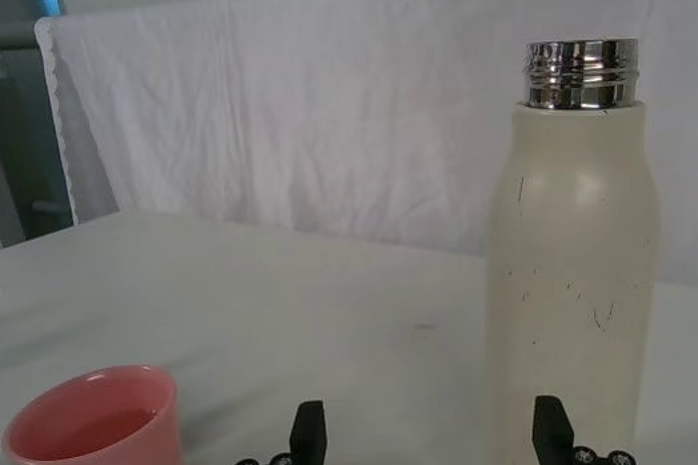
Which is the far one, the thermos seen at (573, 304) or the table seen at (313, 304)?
the table

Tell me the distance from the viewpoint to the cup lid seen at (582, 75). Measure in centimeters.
15.8 cm

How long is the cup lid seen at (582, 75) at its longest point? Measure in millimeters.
34 mm

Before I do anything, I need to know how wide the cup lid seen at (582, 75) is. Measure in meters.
0.020 m

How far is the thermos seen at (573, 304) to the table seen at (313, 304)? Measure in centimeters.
38.0 cm

